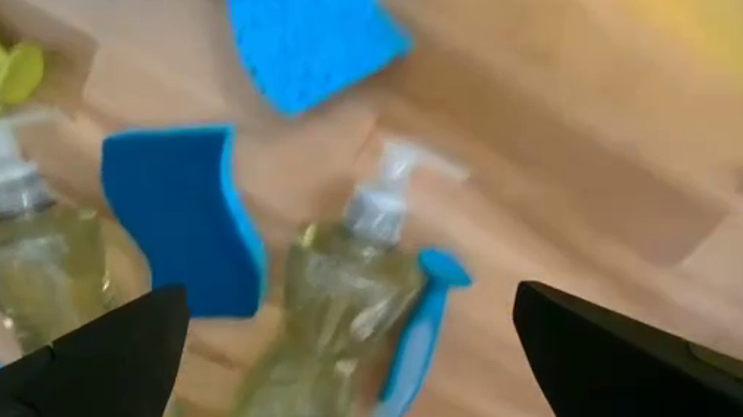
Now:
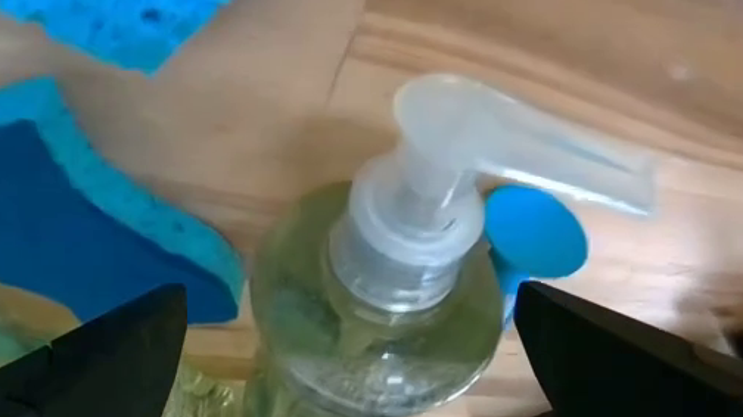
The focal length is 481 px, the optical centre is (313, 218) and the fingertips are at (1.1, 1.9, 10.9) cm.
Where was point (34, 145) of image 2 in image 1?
[219, 149]
